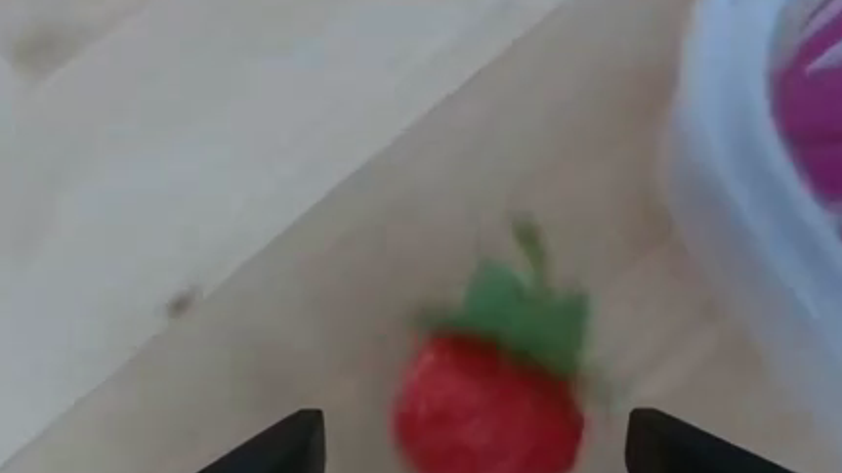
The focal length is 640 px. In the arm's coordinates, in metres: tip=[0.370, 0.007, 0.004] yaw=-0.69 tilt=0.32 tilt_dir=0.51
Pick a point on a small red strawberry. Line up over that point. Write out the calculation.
Small red strawberry: pixel (491, 423)
Going straight down, the gripper lands at: (481, 443)
Error right in the image ≈ -0.001 m
Error up in the image ≈ 0.006 m
Image right, in the arm's axes = (cos(yaw), sin(yaw)) = (cos(-0.69), sin(-0.69)) = (0.771, -0.637)
Image up, in the arm's axes = (-sin(yaw), cos(yaw)) = (0.637, 0.771)
Move = error right · image right + error up · image up = -0.001 · (0.771, -0.637) + 0.006 · (0.637, 0.771) = (0.003, 0.005) m
New position = tip + move = (0.370, 0.007) + (0.003, 0.005) = (0.373, 0.012) m
Distance to move = √(0.003² + 0.005²) = 0.006 m
Lined up before moving (within 0.02 m)? 0.006 < 0.02, so yes
